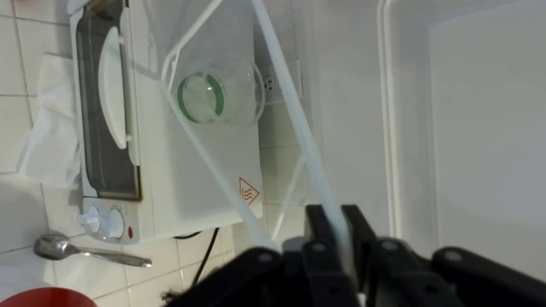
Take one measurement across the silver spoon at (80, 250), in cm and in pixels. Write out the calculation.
True size: about 17.1 cm
Edges: (34, 245), (136, 256)
Size in the image = sqrt((136 - 34)^2 + (256 - 245)^2) = 103 px
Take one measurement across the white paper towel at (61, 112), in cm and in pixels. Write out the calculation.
True size: about 19.4 cm
Edges: (46, 184), (72, 62)
Size in the image = sqrt((72 - 46)^2 + (184 - 62)^2) = 125 px
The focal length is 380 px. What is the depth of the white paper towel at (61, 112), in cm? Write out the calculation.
Depth = focal length * true size / size in the image = 380 * 19.4 / 125 = 59.0 cm
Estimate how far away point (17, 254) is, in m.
0.556
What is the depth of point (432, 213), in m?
0.226
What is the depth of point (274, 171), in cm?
72.7
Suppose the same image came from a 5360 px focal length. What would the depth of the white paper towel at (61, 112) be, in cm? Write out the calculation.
Depth = focal length * true size / size in the image = 5360 * 19.4 / 125 = 831.9 cm
